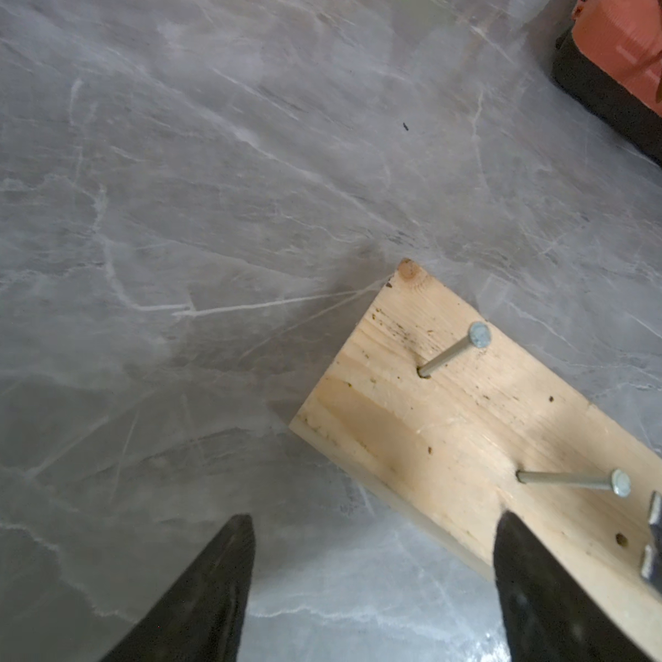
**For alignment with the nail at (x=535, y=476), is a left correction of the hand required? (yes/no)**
No

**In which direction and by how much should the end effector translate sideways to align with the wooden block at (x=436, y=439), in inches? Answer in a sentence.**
Measured sideways from the fingers, the position of the wooden block at (x=436, y=439) is 0.9 in to the right.

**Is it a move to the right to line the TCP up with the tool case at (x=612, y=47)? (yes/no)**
Yes

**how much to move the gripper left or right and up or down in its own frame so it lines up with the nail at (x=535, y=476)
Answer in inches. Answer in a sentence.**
The in-plane displacement from the gripper axis to the nail at (x=535, y=476) amounts to 2.4 in to the right and 0.9 in down.

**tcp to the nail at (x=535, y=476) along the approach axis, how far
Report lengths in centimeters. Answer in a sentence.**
The approach-axis offset between the TCP and the nail at (x=535, y=476) is 3.8 cm.

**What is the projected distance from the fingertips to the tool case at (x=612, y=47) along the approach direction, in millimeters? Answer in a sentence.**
Looking down the gripper's axis, the fingertips are behind the tool case at (x=612, y=47) by 258 mm.

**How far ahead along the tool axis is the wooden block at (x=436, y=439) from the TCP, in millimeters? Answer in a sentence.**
The axial distance from the jaws to the wooden block at (x=436, y=439) is 43 mm.

